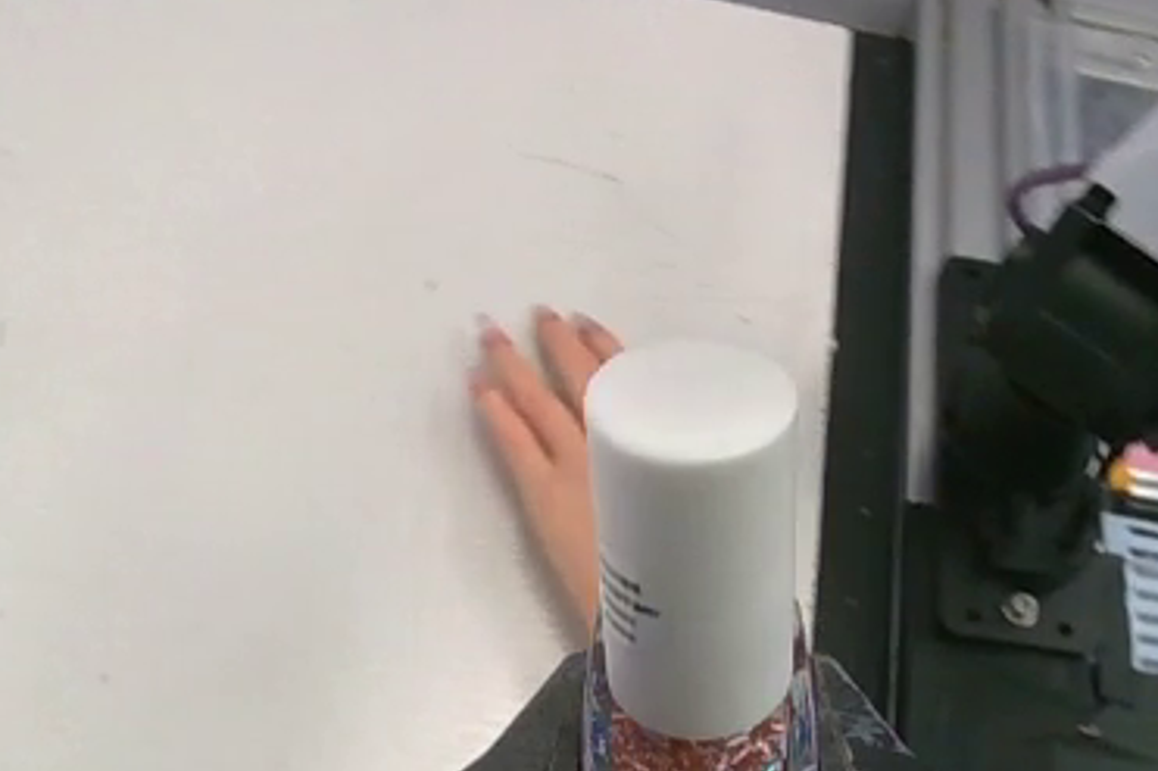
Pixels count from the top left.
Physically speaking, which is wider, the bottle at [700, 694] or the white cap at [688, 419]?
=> The bottle
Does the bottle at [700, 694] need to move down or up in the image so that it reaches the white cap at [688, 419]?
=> Up
